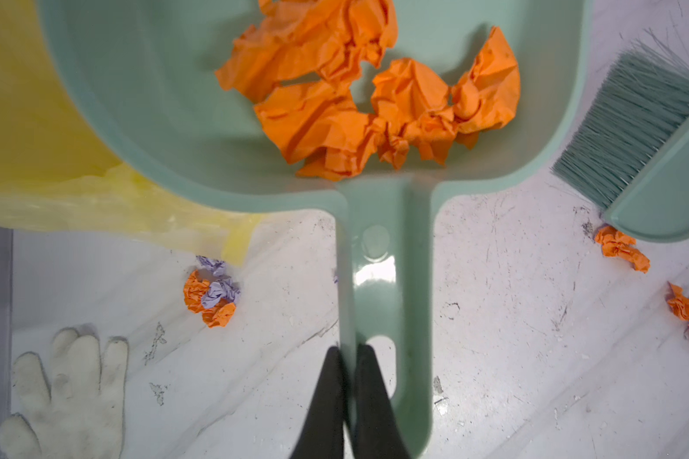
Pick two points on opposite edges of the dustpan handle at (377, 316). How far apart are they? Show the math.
True span ≈ 2.6 cm
Opposite edges: (339, 316), (430, 317)
Apparent span = √((430 - 339)² + (317 - 316)²) = 91 px
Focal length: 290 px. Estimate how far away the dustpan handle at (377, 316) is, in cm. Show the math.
Depth = focal length × true span / apparent span = 290 × 2.6 / 91 = 8.3 cm
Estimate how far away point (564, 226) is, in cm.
39.7
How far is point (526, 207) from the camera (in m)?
0.400
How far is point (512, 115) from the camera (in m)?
0.108
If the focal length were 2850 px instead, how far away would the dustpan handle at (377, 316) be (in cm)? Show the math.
Depth = focal length × true span / apparent span = 2850 × 2.6 / 91 = 81.4 cm
